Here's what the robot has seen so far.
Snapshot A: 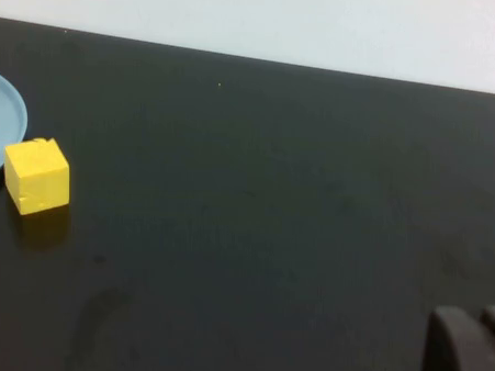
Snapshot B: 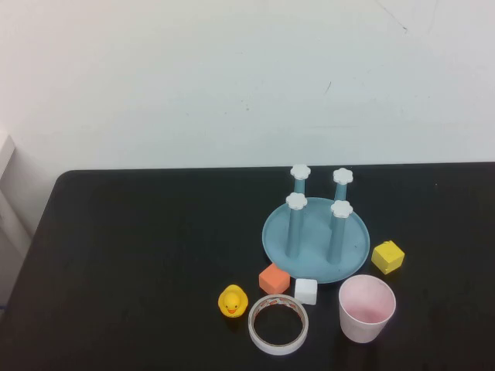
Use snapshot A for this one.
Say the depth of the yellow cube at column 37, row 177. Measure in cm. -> 32.6 cm
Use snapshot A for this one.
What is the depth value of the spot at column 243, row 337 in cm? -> 30.3 cm
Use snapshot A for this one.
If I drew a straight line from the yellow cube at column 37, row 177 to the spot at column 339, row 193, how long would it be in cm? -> 17.2 cm
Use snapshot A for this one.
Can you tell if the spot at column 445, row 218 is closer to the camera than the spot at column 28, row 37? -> yes
